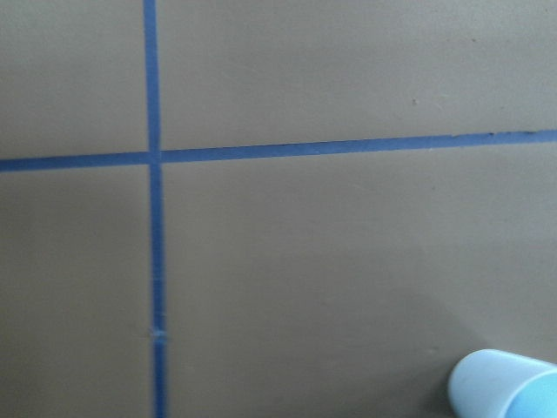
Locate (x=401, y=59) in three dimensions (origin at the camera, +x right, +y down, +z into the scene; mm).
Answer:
(99, -123, 328)

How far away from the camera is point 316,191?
12.55 inches

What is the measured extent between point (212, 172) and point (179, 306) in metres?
0.106

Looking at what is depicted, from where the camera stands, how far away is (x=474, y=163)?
32.5 centimetres

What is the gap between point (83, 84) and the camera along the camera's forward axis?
318 mm

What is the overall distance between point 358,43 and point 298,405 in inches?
11.29

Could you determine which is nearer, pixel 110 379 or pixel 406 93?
pixel 110 379

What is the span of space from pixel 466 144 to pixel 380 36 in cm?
11.2

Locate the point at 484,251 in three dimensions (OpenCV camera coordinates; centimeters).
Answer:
(16.2, 3.1, 32.0)

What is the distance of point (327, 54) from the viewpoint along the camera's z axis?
0.326m

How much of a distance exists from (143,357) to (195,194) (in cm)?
12.8

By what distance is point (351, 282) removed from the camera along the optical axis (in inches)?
12.36

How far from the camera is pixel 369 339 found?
0.311 meters

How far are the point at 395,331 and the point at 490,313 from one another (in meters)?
0.076

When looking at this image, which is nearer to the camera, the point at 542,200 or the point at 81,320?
the point at 81,320

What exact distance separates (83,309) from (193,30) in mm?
233

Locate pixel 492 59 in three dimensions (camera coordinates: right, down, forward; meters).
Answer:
(0.175, -0.124, 0.331)

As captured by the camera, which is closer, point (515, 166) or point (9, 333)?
point (9, 333)

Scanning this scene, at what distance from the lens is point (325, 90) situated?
32.4 cm

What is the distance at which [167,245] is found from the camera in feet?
1.020

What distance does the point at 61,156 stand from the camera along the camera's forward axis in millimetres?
313
